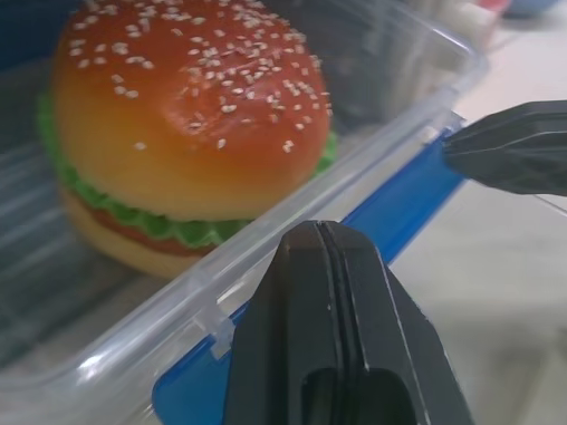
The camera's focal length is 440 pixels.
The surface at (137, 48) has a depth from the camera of 142mm.
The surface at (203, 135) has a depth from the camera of 137mm.
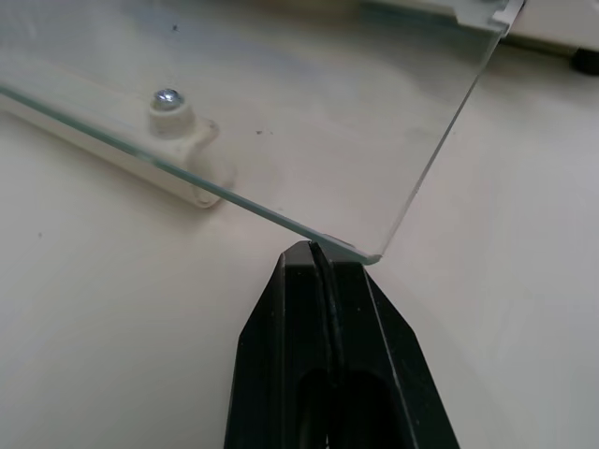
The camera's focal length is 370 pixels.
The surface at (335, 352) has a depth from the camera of 60mm.
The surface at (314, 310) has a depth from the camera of 66mm.
